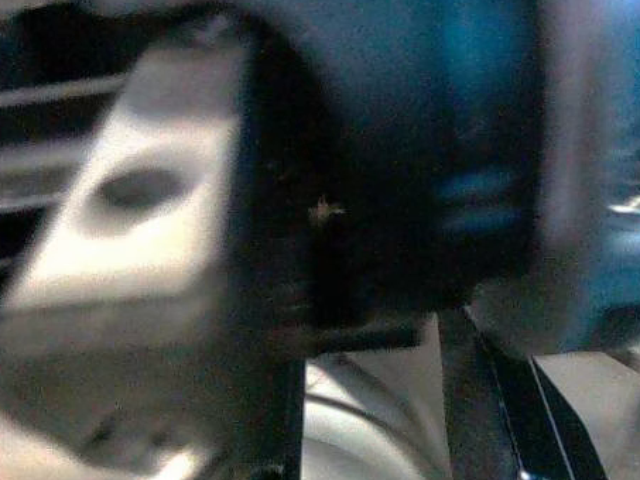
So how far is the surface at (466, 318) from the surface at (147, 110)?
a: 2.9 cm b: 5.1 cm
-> b
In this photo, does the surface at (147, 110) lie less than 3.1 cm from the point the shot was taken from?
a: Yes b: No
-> b
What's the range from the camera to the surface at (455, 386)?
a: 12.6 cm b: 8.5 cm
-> b
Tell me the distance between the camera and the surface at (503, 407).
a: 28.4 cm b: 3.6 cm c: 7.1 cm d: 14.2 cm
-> c
